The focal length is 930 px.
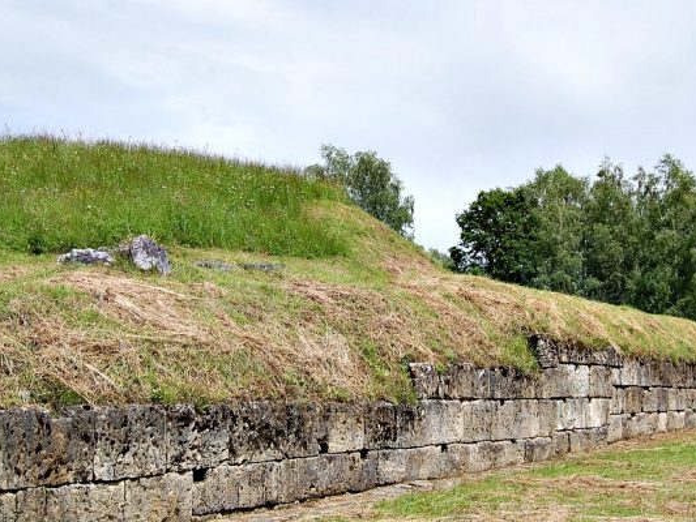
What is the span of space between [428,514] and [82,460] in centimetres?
338

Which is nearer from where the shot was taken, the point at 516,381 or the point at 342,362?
the point at 342,362

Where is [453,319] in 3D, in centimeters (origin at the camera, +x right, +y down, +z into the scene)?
(156, 85, 1361)

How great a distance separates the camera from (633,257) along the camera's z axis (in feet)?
170

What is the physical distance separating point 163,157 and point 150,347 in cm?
1539

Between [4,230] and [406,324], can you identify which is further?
[4,230]

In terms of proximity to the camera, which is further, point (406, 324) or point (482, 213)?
point (482, 213)

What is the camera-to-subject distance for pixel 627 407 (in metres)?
17.1

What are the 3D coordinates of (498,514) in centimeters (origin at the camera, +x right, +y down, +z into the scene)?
(149, 252, 917)

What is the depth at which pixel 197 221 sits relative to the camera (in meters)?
19.9

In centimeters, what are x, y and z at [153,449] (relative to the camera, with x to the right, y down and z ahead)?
(-182, 176, 872)

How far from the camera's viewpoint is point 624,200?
54.0 m

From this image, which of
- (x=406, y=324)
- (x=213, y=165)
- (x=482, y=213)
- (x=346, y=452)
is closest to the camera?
(x=346, y=452)

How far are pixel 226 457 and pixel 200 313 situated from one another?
196 centimetres

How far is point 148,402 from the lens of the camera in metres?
8.78

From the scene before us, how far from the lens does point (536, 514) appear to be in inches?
360

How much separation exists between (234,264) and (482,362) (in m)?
5.97

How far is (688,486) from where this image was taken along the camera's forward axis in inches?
434

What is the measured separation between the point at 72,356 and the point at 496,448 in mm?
6671

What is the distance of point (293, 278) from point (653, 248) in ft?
129

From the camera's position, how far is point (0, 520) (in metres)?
7.69

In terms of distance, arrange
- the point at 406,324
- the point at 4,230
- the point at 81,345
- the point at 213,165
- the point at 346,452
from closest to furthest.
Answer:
the point at 81,345
the point at 346,452
the point at 406,324
the point at 4,230
the point at 213,165

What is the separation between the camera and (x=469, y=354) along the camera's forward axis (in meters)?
12.9
